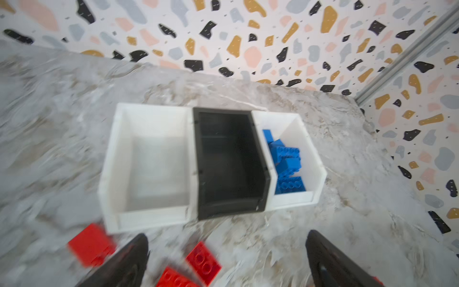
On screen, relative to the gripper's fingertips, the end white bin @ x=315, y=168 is higher.
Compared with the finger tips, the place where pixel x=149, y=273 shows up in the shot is lower.
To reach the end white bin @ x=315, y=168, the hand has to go right.
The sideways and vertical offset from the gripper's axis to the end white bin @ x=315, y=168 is 180 millimeters right and 83 millimeters down.
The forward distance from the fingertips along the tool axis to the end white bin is 205 millimeters.
